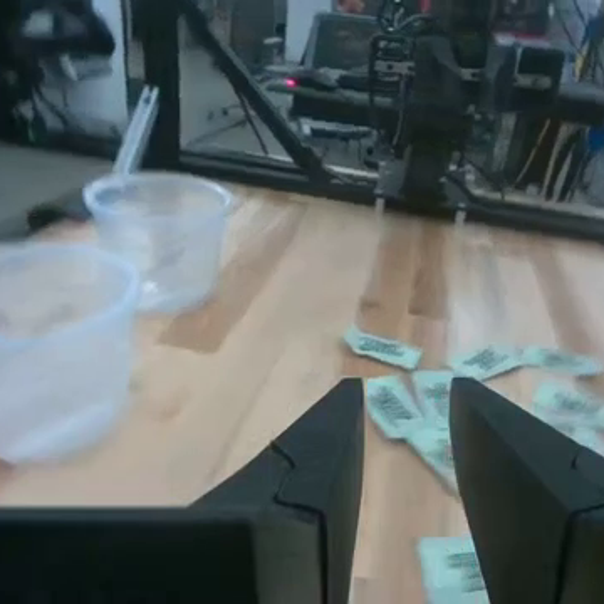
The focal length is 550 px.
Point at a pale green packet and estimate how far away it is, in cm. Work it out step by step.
Position in the image: (374, 346)
Endpoints: (344, 335), (418, 362)
Apparent span = sqrt((418 - 344)^2 + (362 - 335)^2) = 79 px
Physical span ≈ 6.1 cm
Depth = focal length * physical span / apparent span = 550 * 6.1 / 79 = 42.5 cm
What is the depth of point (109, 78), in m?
3.693
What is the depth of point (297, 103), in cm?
122.6
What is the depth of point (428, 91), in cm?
52.3
